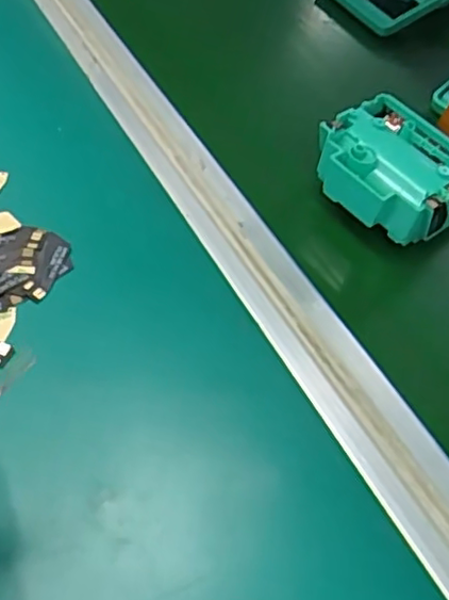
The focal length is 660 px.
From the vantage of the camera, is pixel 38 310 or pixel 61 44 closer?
pixel 38 310

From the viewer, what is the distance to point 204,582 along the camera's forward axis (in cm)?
25.0

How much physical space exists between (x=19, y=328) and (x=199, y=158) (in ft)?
0.472

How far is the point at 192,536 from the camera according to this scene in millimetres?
257

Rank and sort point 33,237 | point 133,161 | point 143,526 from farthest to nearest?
point 133,161 → point 33,237 → point 143,526

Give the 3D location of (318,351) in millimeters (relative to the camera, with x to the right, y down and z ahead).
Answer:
(42, 22, 298)

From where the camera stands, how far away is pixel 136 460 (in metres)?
0.265

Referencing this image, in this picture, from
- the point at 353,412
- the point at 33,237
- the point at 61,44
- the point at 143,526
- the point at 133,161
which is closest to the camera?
the point at 143,526

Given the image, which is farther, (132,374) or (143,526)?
(132,374)

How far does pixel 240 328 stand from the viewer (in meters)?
0.299

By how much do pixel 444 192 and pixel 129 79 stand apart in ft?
0.676

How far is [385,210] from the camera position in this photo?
32.9 centimetres

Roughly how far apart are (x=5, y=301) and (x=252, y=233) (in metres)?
0.125

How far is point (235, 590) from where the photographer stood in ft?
0.824

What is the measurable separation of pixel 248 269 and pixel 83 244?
8.2 cm

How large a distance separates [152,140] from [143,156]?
17 mm

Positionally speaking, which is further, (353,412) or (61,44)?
(61,44)

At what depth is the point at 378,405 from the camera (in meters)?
0.287

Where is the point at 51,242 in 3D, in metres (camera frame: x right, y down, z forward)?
(-0.083, -0.028, 0.314)

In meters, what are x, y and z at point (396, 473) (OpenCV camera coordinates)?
(0.068, 0.068, 0.270)

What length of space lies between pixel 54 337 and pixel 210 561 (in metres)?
0.111

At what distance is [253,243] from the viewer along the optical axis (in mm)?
332

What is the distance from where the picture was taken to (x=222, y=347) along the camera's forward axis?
0.295m
